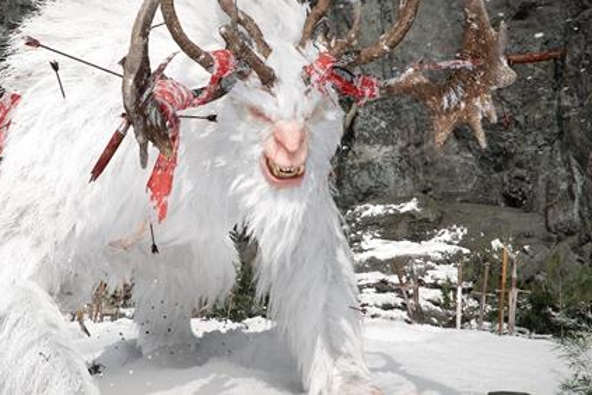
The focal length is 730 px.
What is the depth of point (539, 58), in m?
2.217
